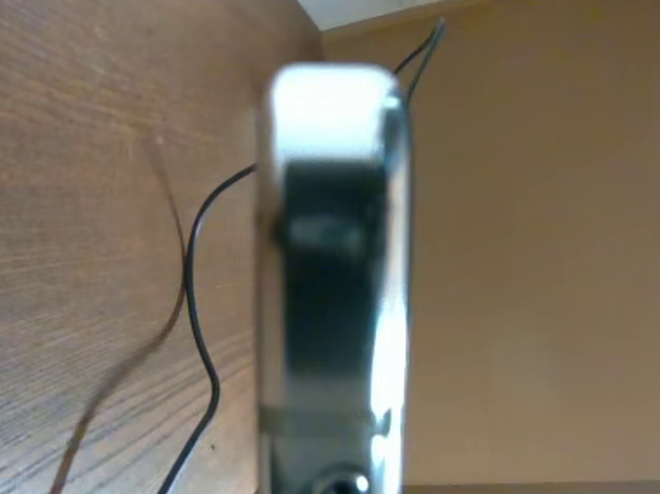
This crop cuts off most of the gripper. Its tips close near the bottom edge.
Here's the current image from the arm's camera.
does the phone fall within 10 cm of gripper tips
Yes.

